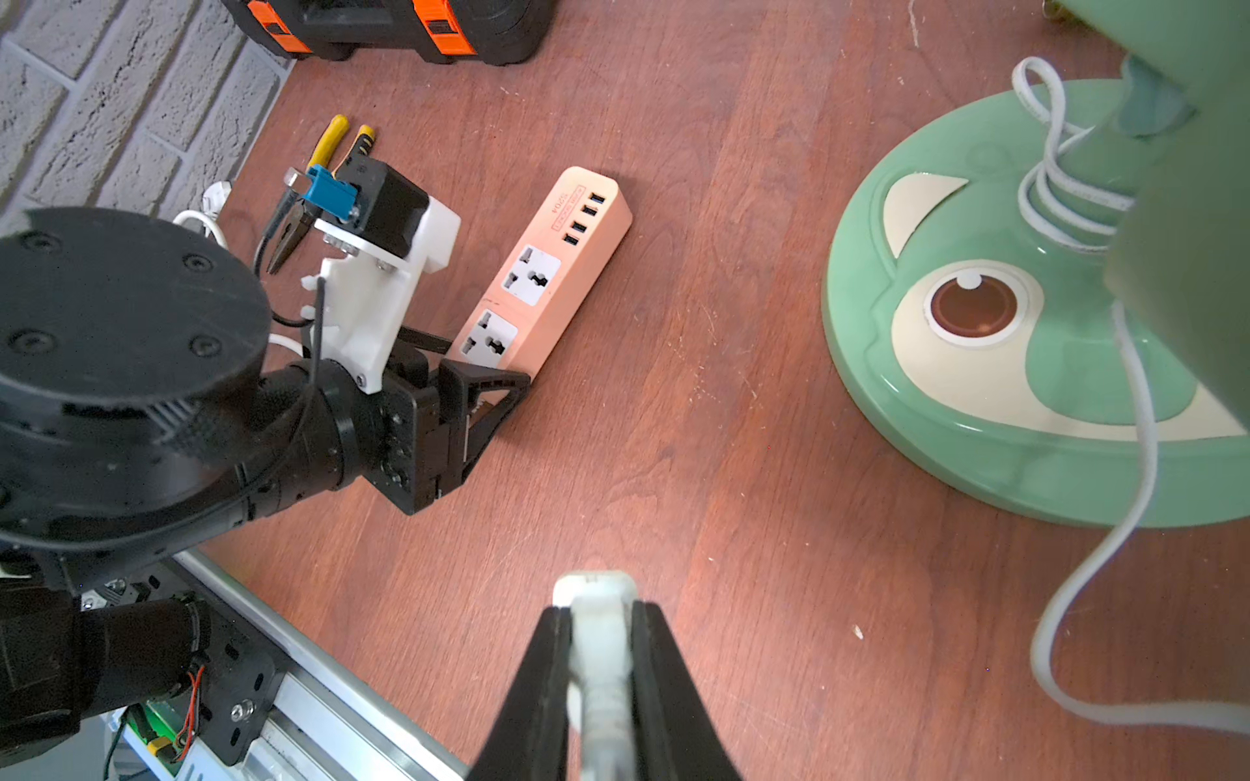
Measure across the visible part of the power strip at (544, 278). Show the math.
Physical size ≈ 5.8 cm
Edge pixels: (509, 255), (581, 302)
Apparent size = √((581 - 509)² + (302 - 255)²) = 86 px
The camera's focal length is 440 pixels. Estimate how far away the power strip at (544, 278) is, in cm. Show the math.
Depth = focal length · physical size / apparent size = 440 · 5.8 / 86 = 29.7 cm
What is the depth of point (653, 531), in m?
0.264
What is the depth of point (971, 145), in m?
0.238
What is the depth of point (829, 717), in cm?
21.7
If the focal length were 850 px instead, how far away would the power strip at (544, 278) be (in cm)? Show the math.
Depth = focal length · physical size / apparent size = 850 · 5.8 / 86 = 57.3 cm
